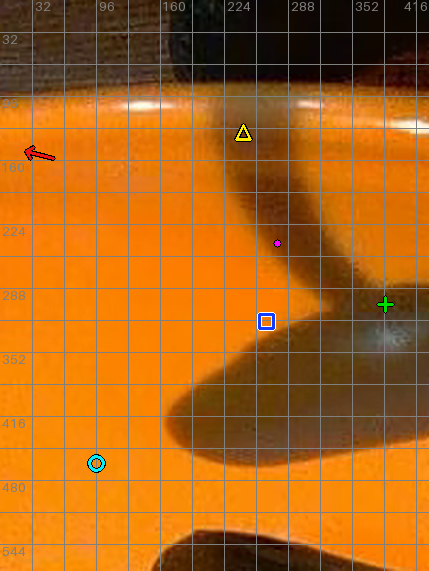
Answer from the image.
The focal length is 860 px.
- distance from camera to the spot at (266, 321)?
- 9.6 centimetres.
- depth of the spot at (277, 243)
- 8.3 centimetres.
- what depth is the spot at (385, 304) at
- 9.0 centimetres.
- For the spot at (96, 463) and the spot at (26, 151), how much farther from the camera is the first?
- 6.0 centimetres.
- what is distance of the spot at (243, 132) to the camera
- 6.8 centimetres.
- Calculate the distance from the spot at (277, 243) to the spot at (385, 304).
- 1.5 centimetres.
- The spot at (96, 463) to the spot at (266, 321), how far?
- 4.9 centimetres.
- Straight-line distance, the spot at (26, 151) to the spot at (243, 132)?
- 1.8 centimetres.
